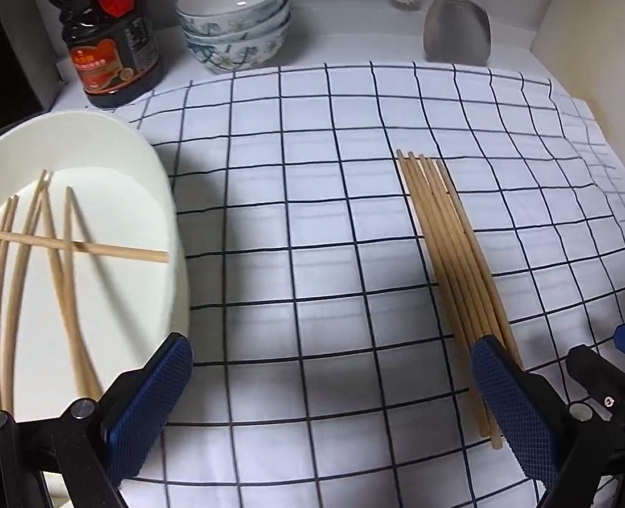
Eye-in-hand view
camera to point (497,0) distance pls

35.1 centimetres

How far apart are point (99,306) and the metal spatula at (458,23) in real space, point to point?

43.4 centimetres

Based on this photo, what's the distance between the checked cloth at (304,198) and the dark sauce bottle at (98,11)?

28.3 centimetres

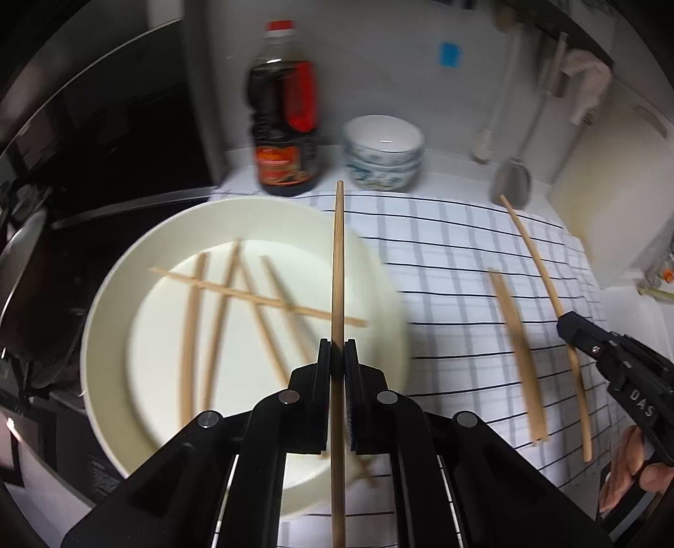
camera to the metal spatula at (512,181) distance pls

34.5 centimetres

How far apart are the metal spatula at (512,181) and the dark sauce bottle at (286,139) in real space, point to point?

37.1 centimetres

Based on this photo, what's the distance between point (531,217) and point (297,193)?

40.6 centimetres

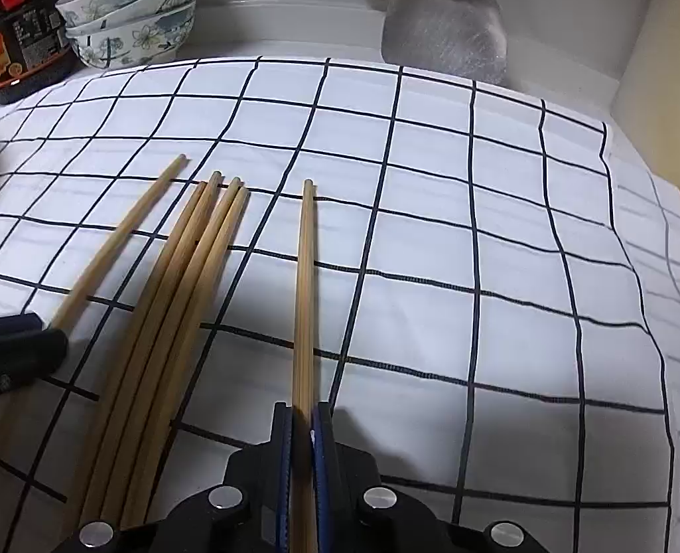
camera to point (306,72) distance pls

24.0 centimetres

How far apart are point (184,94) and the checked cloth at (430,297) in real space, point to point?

20.3 centimetres

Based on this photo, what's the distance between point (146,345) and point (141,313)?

1.5 centimetres

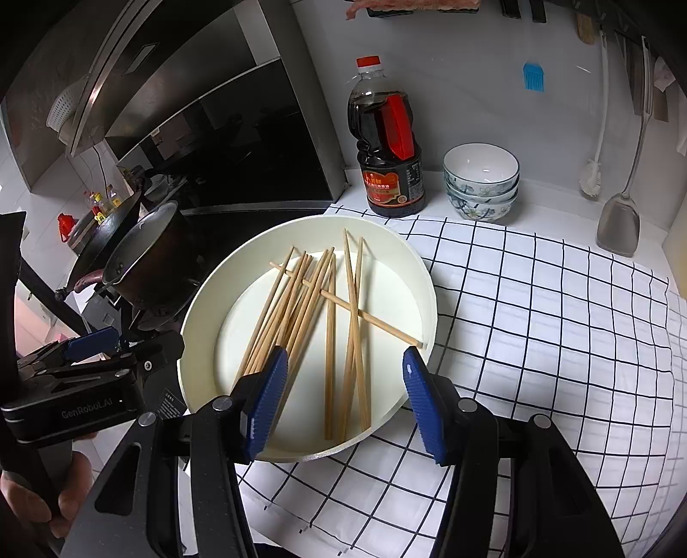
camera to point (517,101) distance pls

24.9 centimetres

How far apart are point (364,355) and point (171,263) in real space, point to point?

31.4 centimetres

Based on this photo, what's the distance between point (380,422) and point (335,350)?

11.5 centimetres

